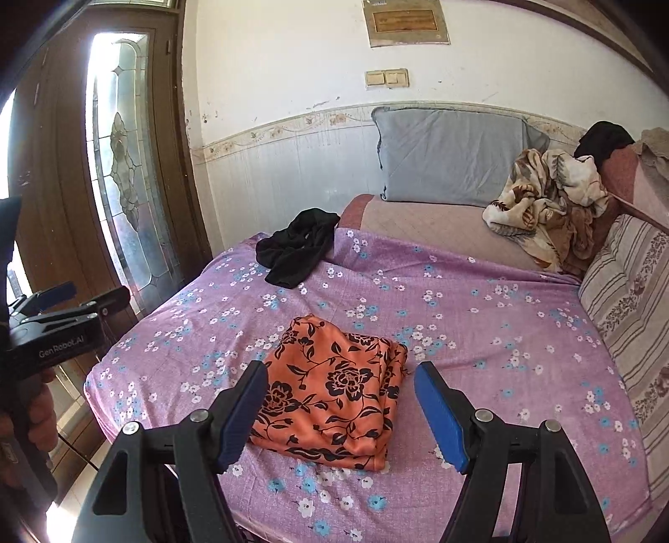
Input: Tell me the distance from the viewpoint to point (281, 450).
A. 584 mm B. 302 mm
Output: B. 302 mm
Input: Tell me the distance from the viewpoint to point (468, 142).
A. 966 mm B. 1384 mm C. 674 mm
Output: C. 674 mm
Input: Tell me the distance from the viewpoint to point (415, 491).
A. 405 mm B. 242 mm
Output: B. 242 mm
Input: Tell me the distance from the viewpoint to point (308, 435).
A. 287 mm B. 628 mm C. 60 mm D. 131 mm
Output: A. 287 mm
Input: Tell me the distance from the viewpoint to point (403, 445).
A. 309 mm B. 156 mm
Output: A. 309 mm
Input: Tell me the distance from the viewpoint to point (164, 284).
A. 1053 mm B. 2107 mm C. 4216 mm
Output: A. 1053 mm
